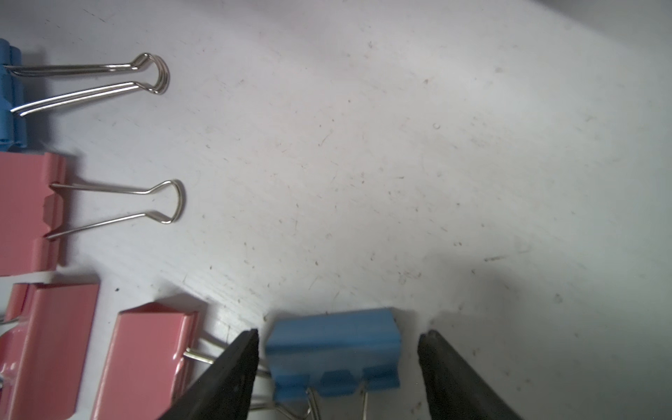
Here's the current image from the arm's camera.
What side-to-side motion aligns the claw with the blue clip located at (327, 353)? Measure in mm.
left 4 millimetres
